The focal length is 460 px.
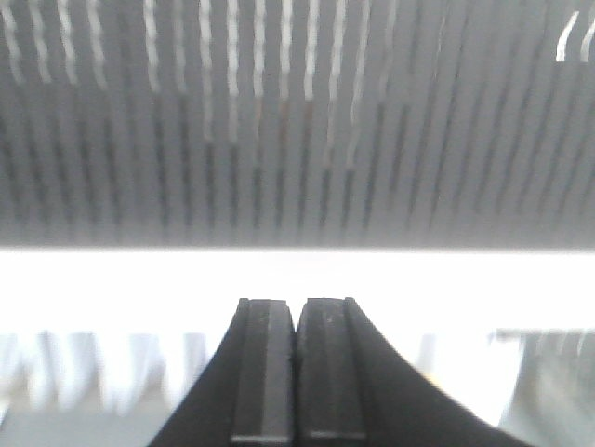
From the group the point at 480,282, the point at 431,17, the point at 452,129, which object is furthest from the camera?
the point at 480,282

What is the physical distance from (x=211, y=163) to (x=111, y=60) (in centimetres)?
8.7

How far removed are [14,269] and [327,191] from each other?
22.5 centimetres

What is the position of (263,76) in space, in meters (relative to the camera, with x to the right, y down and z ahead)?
(-0.022, -0.083, 0.290)

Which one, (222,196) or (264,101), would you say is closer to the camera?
(264,101)

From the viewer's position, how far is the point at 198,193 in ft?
1.062

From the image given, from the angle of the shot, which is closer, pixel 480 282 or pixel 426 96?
pixel 426 96

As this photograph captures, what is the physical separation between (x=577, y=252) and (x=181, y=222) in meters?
0.298

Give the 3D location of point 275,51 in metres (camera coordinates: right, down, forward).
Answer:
(-0.014, -0.097, 0.284)

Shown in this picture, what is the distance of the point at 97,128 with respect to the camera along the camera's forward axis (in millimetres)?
298

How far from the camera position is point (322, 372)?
0.279 feet

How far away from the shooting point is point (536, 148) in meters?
0.321

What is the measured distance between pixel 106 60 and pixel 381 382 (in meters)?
0.269

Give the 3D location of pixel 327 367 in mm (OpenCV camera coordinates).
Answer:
(6, 30, 87)

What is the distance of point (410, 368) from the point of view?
0.266 ft

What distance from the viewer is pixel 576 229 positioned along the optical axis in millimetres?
355

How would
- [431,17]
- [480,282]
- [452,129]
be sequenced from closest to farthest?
1. [431,17]
2. [452,129]
3. [480,282]

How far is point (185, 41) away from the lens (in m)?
0.278

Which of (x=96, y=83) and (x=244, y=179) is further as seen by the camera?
(x=244, y=179)

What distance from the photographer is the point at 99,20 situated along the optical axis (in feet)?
0.886

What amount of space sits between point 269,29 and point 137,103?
0.313 feet

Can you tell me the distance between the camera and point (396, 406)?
0.071 metres

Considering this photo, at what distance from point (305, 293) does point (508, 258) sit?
15.4 centimetres
